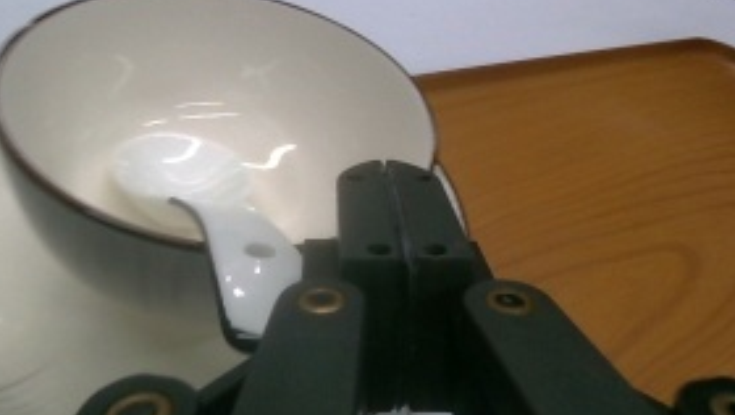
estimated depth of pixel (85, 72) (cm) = 15.9
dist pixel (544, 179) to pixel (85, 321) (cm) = 21.1
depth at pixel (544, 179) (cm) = 28.2
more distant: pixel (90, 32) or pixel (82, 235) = pixel (90, 32)
